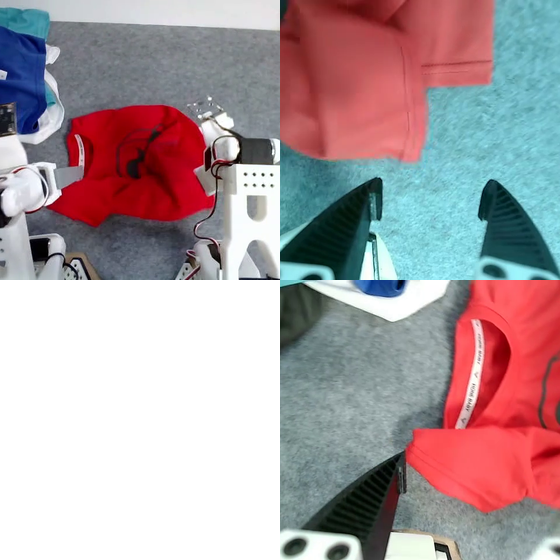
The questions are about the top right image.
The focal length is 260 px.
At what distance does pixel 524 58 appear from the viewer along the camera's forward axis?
8.63 inches

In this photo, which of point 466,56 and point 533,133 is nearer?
point 466,56

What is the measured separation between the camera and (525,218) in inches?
3.85

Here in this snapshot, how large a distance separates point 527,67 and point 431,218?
15.8cm

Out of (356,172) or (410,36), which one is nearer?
(410,36)

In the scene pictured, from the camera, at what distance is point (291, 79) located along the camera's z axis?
0.183m

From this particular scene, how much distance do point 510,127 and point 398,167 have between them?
10.4 cm

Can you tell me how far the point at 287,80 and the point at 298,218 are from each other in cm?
12.6

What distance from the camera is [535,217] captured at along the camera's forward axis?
0.268 m

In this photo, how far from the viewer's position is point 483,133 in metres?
0.235

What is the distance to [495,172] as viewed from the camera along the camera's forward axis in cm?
24.8

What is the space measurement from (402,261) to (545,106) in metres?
0.198

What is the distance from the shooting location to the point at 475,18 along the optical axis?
0.193m

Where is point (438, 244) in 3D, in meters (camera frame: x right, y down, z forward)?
(0.018, 0.103, 0.263)

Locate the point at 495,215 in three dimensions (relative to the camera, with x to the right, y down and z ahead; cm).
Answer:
(2.8, 2.8, 10.0)

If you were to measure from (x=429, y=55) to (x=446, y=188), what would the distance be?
0.120 meters

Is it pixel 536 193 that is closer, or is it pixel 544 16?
pixel 544 16

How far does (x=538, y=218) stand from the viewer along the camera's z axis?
0.881ft

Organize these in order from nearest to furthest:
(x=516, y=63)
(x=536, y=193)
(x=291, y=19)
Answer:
(x=291, y=19) → (x=516, y=63) → (x=536, y=193)

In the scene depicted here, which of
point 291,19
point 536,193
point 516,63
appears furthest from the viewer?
point 536,193

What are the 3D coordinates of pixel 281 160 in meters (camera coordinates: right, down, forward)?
(-0.117, 0.017, 0.219)

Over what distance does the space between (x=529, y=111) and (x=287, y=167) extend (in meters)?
0.213

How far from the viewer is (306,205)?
23.5 cm
